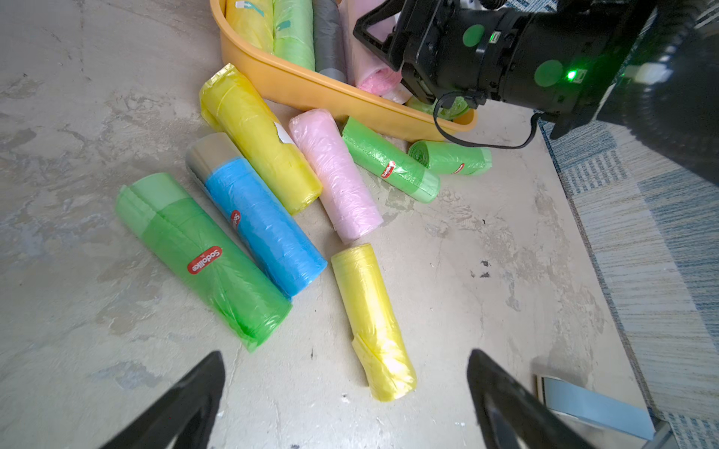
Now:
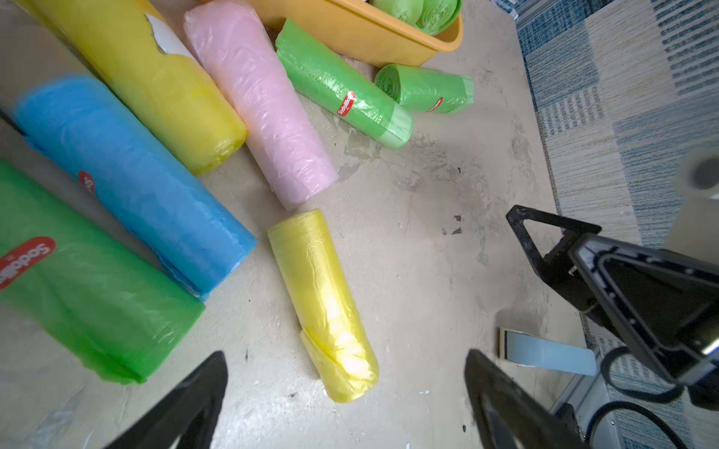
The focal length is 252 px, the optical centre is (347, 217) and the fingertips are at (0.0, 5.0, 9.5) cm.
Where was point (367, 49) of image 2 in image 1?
[402, 131]
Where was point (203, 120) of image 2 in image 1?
[298, 181]
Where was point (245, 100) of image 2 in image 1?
[323, 168]
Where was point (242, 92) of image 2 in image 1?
[321, 163]
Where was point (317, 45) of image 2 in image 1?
[368, 131]
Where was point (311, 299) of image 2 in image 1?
[363, 310]
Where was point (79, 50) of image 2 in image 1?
[237, 143]
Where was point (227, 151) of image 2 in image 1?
[310, 201]
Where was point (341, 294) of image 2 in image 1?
[386, 309]
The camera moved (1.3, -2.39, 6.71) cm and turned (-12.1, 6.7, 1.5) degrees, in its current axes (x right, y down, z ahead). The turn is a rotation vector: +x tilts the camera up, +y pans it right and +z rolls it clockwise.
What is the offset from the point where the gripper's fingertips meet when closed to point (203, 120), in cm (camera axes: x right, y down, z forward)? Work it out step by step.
In image 1: (298, 181)
Lens distortion: small
Without the rotation = (298, 181) rotated by (12.1, -6.7, -1.5) degrees = (261, 124)
Shift in x = 261 - 203 = 58 px
Pixels from centre = 261 - 347 = -86 px
Depth = (focal length · move right - pixels from centre · move ahead) / shift = (252 · 1.3 - (-86) · 6.71) / 58 = (327.6 - (-577.06)) / 58 = 904.66 / 58 = 15.6 cm
Right of the camera ≈ -8.9 cm
Down from the camera ≈ -5.7 cm
Offset = (right, down, depth) - fingertips = (-8.9, -5.7, 15.6) - (0.0, 5.0, 9.5) = (-8.9, -10.7, 6.1) cm
Would closing now pinch that exact spot? no
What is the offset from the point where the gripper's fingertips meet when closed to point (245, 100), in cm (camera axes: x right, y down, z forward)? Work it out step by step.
In image 1: (323, 168)
Lens distortion: small
Without the rotation = (323, 168) rotated by (12.1, -6.7, -1.5) degrees = (288, 109)
Shift in x = 288 - 245 = 43 px
Pixels from centre = 288 - 347 = -59 px
Depth = (focal length · move right - pixels from centre · move ahead) / shift = (252 · 1.3 - (-59) · 6.71) / 43 = (327.6 - (-395.89)) / 43 = 723.49 / 43 = 16.8 cm
Right of the camera ≈ -6.8 cm
Down from the camera ≈ -7.3 cm
Offset = (right, down, depth) - fingertips = (-6.8, -7.3, 16.8) - (0.0, 5.0, 9.5) = (-6.8, -12.3, 7.3) cm
Would closing now pinch that exact spot? no
